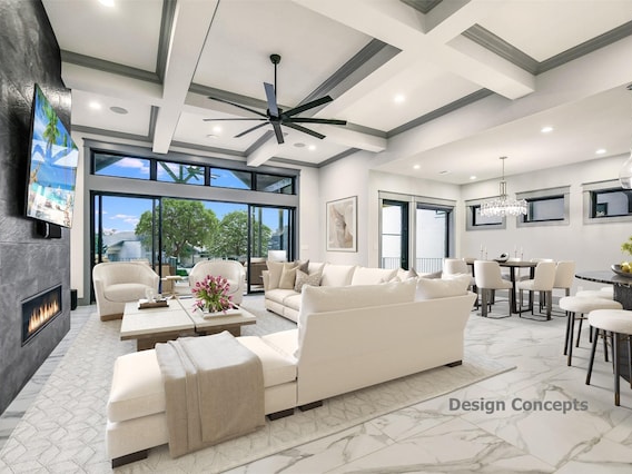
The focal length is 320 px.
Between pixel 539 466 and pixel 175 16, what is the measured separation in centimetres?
390

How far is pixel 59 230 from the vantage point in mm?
3317

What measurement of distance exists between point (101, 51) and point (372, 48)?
288cm

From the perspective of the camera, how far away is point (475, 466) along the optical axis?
166 cm

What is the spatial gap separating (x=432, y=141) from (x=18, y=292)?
16.9 ft

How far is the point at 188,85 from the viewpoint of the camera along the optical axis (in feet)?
11.7

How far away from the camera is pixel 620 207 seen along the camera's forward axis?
5723 millimetres

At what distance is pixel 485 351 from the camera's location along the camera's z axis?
3425mm

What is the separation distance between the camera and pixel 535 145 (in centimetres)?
504

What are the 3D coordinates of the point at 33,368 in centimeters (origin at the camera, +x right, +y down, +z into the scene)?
(-241, 113, 268)

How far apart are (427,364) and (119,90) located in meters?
4.41

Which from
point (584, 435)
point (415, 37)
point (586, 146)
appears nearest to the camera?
point (584, 435)

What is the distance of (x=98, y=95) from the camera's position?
4.20 m

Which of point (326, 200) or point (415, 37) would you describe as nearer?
point (415, 37)

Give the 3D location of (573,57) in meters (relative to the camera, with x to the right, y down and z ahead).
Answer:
(2.64, -1.84, 3.33)

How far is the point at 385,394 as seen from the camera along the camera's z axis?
2422 mm

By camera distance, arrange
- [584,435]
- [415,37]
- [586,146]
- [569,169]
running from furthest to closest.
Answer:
1. [569,169]
2. [586,146]
3. [415,37]
4. [584,435]

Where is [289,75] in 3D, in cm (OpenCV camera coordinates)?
(-32, -193, 380)

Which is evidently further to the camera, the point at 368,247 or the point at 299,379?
the point at 368,247

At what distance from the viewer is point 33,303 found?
2703mm

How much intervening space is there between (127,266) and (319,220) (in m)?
4.24

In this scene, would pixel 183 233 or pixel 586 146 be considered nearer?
pixel 586 146

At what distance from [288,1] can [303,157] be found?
15.1 ft
